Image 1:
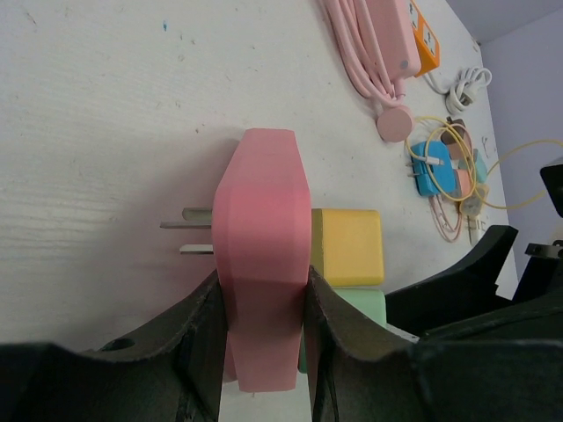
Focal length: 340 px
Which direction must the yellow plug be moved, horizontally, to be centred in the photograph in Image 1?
left
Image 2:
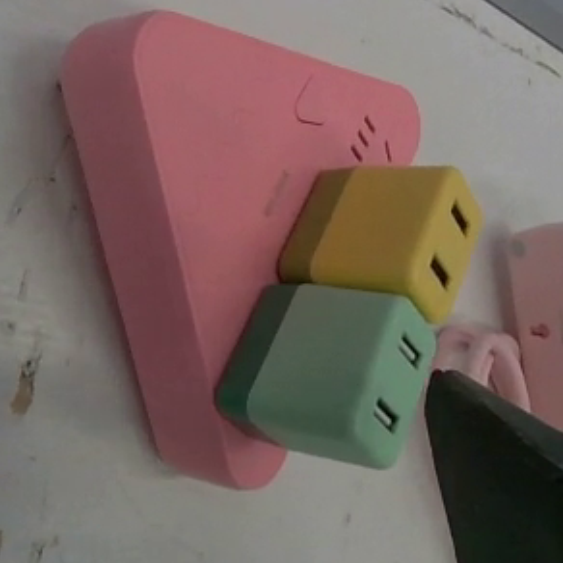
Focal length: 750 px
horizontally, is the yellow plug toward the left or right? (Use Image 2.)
right
